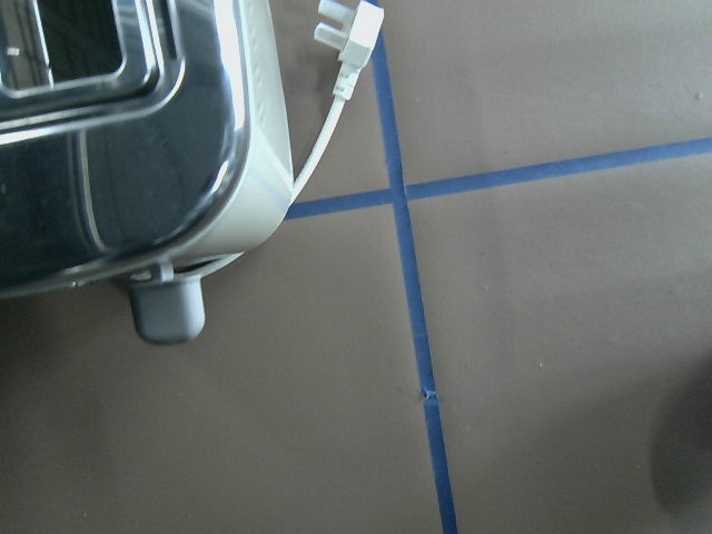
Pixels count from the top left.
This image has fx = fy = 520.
Prompt: How far away from the viewer does the spot at pixel <692, 418> sit in centimeters?
Response: 35.3 centimeters.

Prompt: What is the distance between the camera and the spot at pixel <462, 76> in centimeters?
Response: 33.6 centimeters.

Prompt: Estimate how far from the lens the spot at pixel <41, 486> is. (in centimeters)
Response: 33.9 centimeters.

Prompt: The spot at pixel <462, 76> is how far from the spot at pixel <381, 224> in centimeters?
Response: 10.9 centimeters.

Prompt: dist the spot at pixel <622, 231> to the spot at pixel <41, 486> in centimeters?
Response: 42.0 centimeters.

Prompt: Estimate the distance between the camera and the spot at pixel <282, 296>. (in centimeters)
Response: 33.9 centimeters.

Prompt: Estimate the distance between the camera and the spot at pixel <457, 99>. (in centimeters)
Response: 33.7 centimeters.

